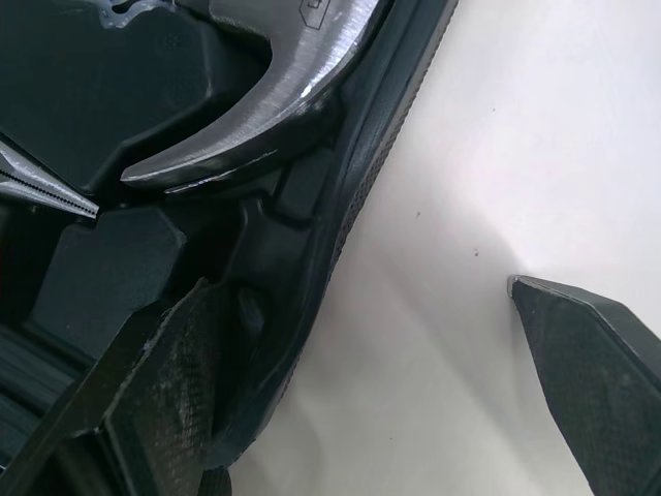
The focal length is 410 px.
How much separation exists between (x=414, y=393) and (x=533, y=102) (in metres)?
0.079

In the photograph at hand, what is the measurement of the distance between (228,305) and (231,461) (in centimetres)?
3.4

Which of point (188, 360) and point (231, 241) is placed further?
point (231, 241)

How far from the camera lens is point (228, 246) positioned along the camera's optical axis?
0.096 metres

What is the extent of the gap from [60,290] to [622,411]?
0.114 m

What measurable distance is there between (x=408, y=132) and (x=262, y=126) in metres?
0.042

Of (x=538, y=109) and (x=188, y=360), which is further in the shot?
(x=538, y=109)

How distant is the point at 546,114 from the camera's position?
100 mm

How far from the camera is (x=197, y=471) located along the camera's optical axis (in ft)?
0.235

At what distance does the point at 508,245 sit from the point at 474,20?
0.192ft

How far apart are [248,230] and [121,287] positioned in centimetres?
3.1

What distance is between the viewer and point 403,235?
104mm

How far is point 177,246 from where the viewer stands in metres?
0.086

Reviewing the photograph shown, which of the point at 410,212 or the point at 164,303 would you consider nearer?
the point at 164,303

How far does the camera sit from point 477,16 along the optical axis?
0.338 ft

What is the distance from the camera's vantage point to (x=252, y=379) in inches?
3.36

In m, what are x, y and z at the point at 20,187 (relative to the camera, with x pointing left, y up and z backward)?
(0.076, 0.015, -0.097)

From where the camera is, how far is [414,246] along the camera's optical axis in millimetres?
103

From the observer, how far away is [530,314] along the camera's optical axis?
0.091m

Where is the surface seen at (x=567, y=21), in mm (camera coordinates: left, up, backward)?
(-59, 57, -100)

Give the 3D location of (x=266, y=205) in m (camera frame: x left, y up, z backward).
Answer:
(0.015, 0.010, -0.095)
